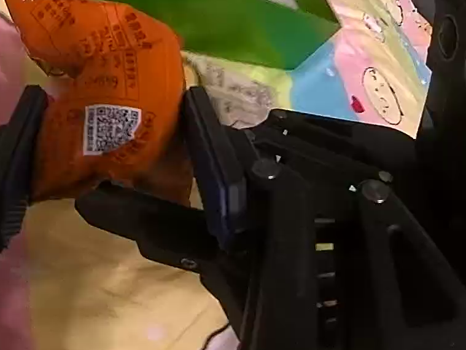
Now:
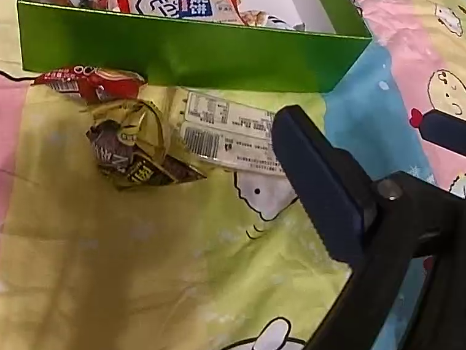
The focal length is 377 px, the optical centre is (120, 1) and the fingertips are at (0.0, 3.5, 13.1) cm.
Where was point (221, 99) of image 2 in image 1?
[215, 64]
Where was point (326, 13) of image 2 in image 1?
out of view
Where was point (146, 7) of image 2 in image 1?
out of view
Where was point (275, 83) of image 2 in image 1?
[251, 56]
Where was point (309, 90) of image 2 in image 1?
[275, 66]
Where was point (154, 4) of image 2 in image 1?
out of view
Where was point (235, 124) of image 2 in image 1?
[230, 89]
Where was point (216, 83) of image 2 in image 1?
[203, 49]
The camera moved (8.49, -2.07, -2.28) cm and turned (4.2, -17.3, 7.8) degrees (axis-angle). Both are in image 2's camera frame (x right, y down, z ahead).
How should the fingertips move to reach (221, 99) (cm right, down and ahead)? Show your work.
Same point in image 1: (215, 64)
Lens distortion: small
Without the rotation = (215, 64) rotated by (-4.2, 17.3, -7.8) degrees = (364, 80)
Shift in x = 364 − 221 = 143 px
Pixels from centre = 364 − 120 = 244 px
Depth = (focal length × move right − pixels from centre × move ahead) ÷ shift = (377 × 8.49 − 244 × (-2.28)) ÷ 143 = (3200.73 − (-556.32)) ÷ 143 = 3757.05 ÷ 143 = 26.3 cm
Right of the camera ≈ 7.5 cm
Down from the camera ≈ 7.2 cm
Offset = (right, down, depth) − fingertips = (7.5, 7.2, 26.3) − (0.0, 3.5, 13.1) = (7.5, 3.7, 13.2) cm
Would closing now pinch that exact spot? no
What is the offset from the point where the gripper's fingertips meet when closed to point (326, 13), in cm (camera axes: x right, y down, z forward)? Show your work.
Same point in image 1: out of view, so can't triangulate
Depth by eye ≈ 31.4 cm
Right of the camera ≈ 19.3 cm
Down from the camera ≈ 1.1 cm
Offset = (right, down, depth) − fingertips = (19.3, 1.1, 31.4) − (0.0, 3.5, 13.1) = (19.3, -2.4, 18.3) cm
Would closing now pinch that exact spot? no
